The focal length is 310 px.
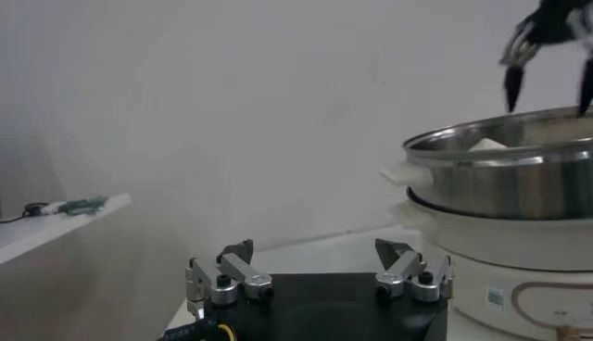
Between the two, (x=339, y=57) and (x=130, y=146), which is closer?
(x=339, y=57)

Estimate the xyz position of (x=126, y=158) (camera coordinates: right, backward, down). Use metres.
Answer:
(-0.418, -0.732, -0.035)

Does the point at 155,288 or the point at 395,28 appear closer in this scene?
the point at 395,28

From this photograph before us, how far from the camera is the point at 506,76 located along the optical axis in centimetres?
40.7

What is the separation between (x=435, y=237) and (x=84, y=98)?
0.80 metres

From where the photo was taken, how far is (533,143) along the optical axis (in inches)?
19.53

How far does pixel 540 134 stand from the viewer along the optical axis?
1.603 ft

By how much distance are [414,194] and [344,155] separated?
0.29 meters

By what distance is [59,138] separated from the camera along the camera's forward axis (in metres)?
0.73

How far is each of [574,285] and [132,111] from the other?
0.82 m

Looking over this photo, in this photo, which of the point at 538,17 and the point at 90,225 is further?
the point at 90,225

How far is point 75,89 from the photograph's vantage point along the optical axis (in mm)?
708

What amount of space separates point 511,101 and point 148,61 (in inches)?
27.86

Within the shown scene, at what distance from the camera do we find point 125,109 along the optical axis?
0.71 meters

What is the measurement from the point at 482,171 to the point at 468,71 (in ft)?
1.47

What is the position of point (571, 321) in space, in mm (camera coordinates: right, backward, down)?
(273, -303, 148)

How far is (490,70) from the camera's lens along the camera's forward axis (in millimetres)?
655

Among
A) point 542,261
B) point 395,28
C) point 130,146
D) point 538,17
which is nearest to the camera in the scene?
point 542,261

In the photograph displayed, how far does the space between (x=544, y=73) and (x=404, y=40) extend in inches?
12.27

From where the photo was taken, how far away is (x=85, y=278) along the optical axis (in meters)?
0.80

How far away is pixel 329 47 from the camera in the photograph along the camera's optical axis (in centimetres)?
66.2

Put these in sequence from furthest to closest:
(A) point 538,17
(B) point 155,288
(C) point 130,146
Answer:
(B) point 155,288, (C) point 130,146, (A) point 538,17

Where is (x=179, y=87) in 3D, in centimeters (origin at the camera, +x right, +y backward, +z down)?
(-27.5, -69.4, -19.6)
